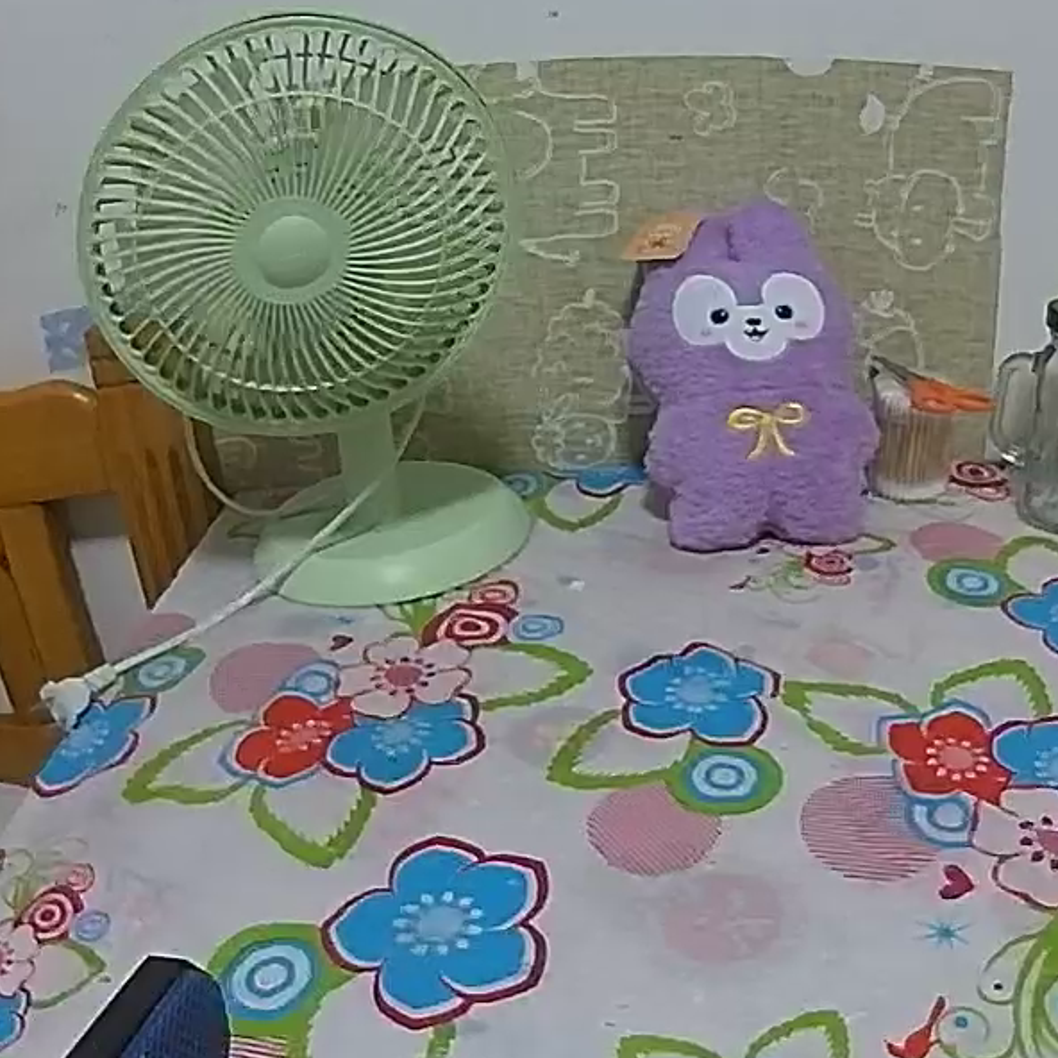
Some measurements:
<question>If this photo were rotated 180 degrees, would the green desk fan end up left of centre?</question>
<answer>No</answer>
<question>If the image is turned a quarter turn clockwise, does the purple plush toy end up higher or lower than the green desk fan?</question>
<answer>Lower</answer>
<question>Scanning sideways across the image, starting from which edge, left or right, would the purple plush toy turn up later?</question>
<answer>Left</answer>
